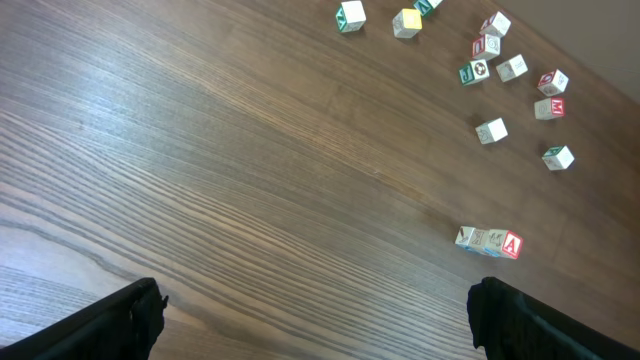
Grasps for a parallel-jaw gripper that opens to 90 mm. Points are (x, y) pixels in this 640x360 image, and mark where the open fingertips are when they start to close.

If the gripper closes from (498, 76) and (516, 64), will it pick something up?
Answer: Yes

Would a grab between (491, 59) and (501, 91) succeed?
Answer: No

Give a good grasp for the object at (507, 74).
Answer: [[500, 58], [513, 82]]

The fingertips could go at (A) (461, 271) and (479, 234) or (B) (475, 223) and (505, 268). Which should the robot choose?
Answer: B

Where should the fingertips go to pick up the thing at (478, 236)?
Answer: [[479, 222], [507, 262]]

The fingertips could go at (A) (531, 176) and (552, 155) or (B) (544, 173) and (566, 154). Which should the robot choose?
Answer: B

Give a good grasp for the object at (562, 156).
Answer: [[550, 178], [559, 143]]

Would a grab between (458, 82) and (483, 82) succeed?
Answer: Yes

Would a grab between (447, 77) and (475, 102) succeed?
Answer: No

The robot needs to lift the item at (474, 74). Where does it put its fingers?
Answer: [[461, 53], [476, 96]]

